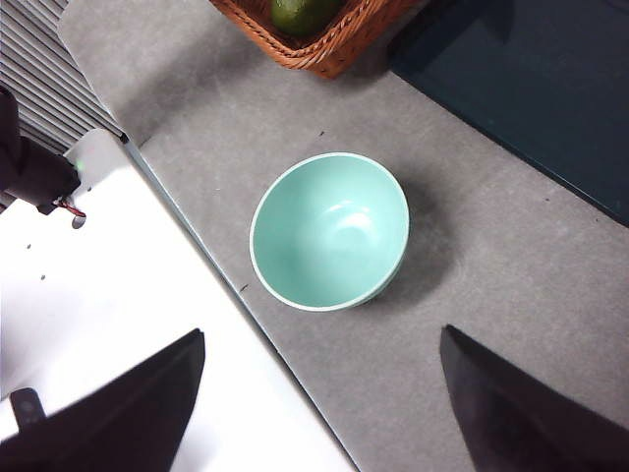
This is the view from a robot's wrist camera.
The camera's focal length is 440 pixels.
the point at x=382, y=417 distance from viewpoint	12 inches
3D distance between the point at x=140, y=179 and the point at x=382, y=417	14 inches
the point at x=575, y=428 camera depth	3 inches
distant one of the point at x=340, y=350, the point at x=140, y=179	The point at x=140, y=179
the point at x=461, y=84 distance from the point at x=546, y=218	5 inches
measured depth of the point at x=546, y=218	13 inches
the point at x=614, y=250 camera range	12 inches
